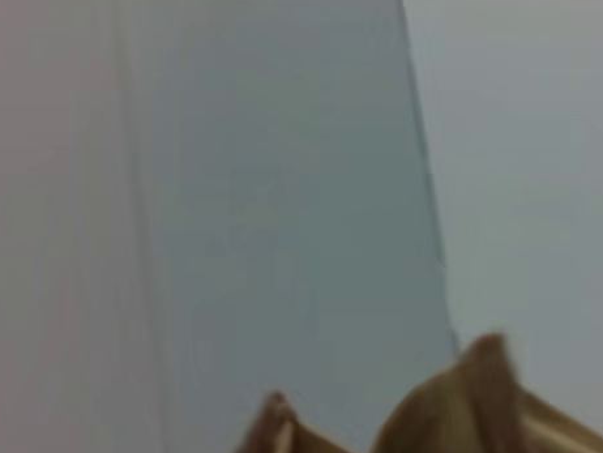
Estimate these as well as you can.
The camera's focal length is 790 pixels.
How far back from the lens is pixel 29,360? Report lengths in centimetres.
46.7 centimetres, roughly.
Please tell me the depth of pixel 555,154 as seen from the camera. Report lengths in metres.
Its depth is about 0.853 metres.
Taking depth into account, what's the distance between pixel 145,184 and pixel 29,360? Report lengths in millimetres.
147 millimetres or so.
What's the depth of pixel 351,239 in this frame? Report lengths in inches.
28.9 inches, roughly.
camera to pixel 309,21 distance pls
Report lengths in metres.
I'd say 0.723 metres.
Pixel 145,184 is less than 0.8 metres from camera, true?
yes
